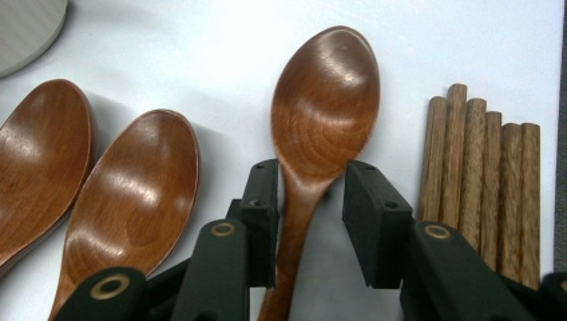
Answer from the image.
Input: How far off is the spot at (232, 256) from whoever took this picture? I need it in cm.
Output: 5.7
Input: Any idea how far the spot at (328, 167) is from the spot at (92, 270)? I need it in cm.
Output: 8.5
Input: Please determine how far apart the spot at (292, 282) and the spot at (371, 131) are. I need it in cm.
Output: 5.8
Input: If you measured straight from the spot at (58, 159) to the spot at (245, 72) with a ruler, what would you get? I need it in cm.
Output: 8.4
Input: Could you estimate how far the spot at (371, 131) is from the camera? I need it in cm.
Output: 9.9
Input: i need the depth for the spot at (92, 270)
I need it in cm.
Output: 9.6
